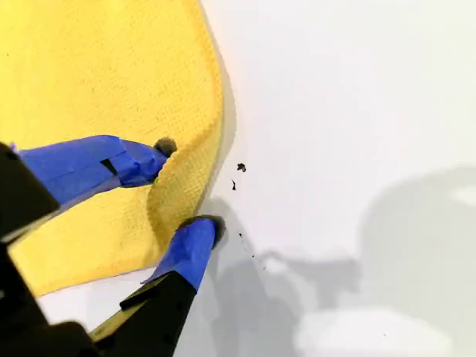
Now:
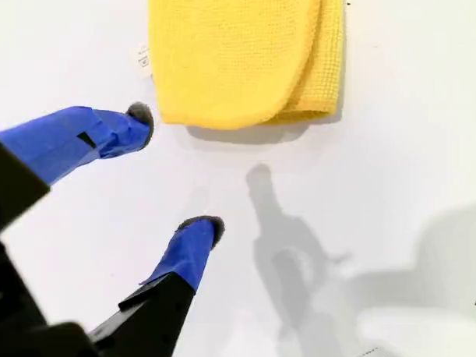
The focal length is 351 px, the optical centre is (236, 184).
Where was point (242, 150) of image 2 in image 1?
out of view
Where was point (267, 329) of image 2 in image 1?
out of view
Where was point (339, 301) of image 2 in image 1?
out of view
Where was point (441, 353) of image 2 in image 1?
out of view
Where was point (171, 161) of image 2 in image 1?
out of view
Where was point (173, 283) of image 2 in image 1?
on the gripper
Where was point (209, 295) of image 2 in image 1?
out of view
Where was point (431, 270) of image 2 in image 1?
out of view
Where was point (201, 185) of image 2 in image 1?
out of view
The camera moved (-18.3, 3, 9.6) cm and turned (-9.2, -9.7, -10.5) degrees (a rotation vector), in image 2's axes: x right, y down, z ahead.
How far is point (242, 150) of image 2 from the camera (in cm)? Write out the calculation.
Same point in image 1: out of view, so can't triangulate
Depth ≈ 18.0 cm
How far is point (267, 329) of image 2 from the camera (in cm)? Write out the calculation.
Same point in image 1: out of view, so can't triangulate
Depth ≈ 20.6 cm
